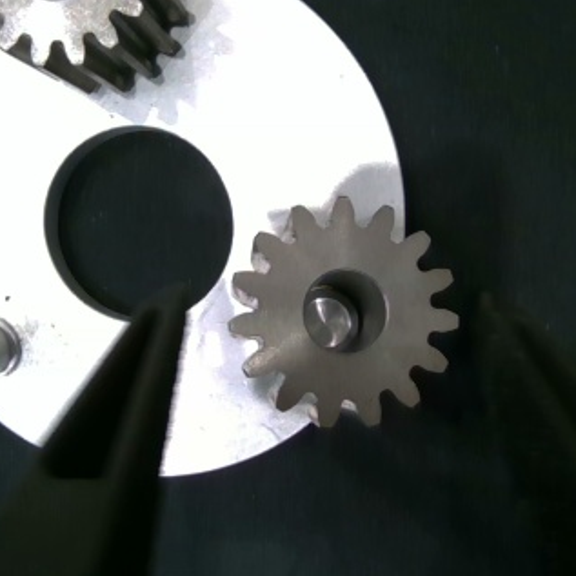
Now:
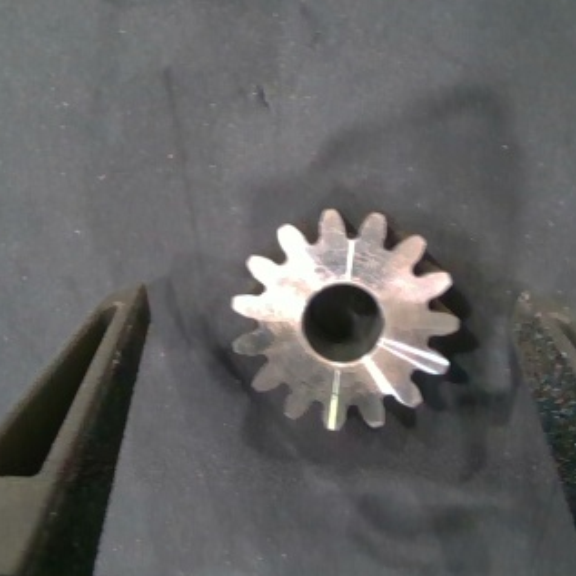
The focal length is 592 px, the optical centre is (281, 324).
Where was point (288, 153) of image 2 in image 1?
out of view
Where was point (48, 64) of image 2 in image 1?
out of view
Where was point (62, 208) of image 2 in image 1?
out of view
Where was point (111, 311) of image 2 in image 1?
on the gripper
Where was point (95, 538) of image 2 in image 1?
on the gripper
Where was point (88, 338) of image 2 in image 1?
on the gripper
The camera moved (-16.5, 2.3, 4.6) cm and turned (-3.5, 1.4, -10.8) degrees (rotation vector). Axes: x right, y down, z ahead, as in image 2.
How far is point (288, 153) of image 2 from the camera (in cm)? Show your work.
In image 1: out of view, so can't triangulate
Depth ≈ 13.0 cm
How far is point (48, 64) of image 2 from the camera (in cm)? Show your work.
In image 1: out of view, so can't triangulate
Depth ≈ 13.1 cm
